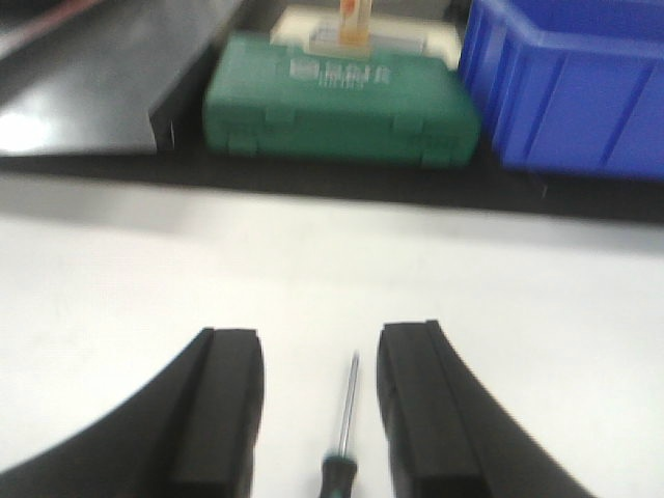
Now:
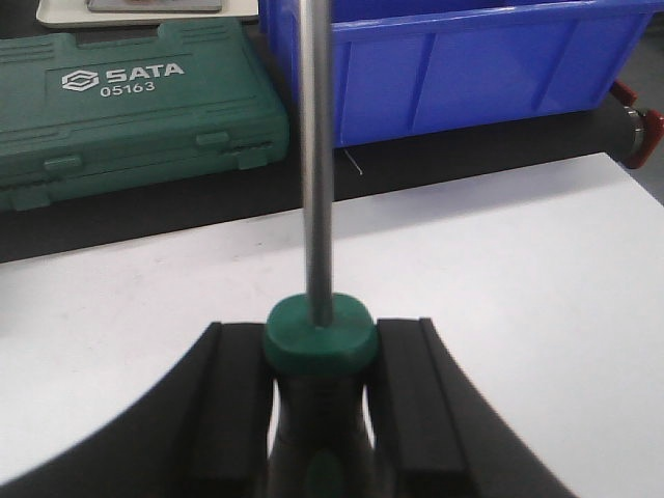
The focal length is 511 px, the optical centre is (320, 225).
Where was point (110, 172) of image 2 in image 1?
[313, 135]
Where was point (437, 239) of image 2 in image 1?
[618, 271]
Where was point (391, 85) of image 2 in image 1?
[593, 110]
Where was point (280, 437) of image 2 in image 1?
on the gripper
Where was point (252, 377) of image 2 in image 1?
on the gripper
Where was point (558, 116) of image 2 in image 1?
out of view
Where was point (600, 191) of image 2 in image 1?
out of view
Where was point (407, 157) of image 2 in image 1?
[593, 192]
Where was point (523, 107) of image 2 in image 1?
out of view
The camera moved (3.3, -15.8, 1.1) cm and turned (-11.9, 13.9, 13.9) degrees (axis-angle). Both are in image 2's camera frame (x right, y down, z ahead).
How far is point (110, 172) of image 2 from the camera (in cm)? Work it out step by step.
Match in image 1: (313, 135)
Lens distortion: small
Corrected for the turn = (313, 135) rotated by (11.9, -13.9, -13.9) degrees = (145, 35)
Parallax in y = 35 − 172 = -137 px
Pixels from centre = 35 − 225 = -190 px
Depth = (focal length × move down − pixels from centre × move ahead) / parallax = (511 × (-15.8) − (-190) × 1.1) / (-137) = (-8073.8 − (-209)) / (-137) = -7864.8 / (-137) = 57.4 cm
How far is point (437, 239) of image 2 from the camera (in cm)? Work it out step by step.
Match in image 1: (618, 271)
Lens distortion: small
Corrected for the turn = (618, 271) rotated by (11.9, -13.9, -13.9) degrees = (464, 113)
Parallax in y = 113 − 239 = -126 px
Pixels from centre = 113 − 225 = -112 px
Depth = (focal length × move down − pixels from centre × move ahead) / parallax = (511 × (-15.8) − (-112) × 1.1) / (-126) = (-8073.8 − (-123.2)) / (-126) = -7950.6 / (-126) = 63.1 cm
